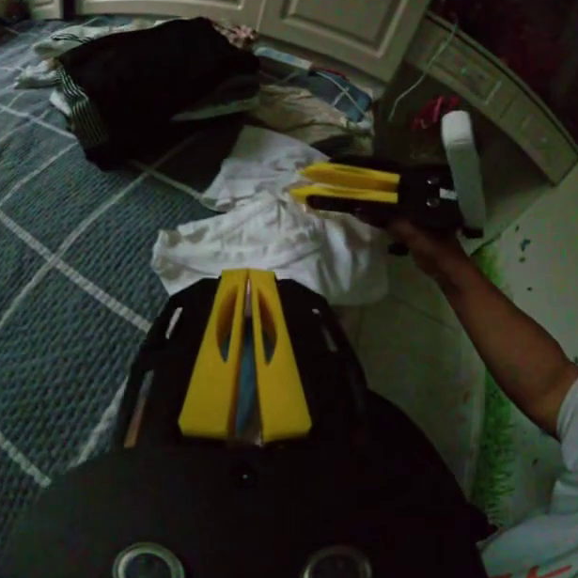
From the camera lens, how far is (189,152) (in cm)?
36.6

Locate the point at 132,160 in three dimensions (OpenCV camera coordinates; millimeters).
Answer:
(-234, -197, 327)

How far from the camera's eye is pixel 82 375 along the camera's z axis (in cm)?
20.2

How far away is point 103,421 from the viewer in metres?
0.194

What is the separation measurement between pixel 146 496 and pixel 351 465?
0.045 meters

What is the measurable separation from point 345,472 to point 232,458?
0.025 m

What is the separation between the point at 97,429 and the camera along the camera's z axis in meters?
0.188

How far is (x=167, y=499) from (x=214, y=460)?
0.013 metres

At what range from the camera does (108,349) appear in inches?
8.76

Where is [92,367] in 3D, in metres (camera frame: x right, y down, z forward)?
(-0.191, 0.082, 0.209)

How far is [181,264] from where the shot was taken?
0.257 metres

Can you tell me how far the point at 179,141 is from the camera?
37.2 centimetres

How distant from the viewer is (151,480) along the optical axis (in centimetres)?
4.3

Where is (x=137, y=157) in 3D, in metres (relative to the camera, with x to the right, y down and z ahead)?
(-0.228, -0.204, 0.333)

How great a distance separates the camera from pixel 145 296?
0.258m
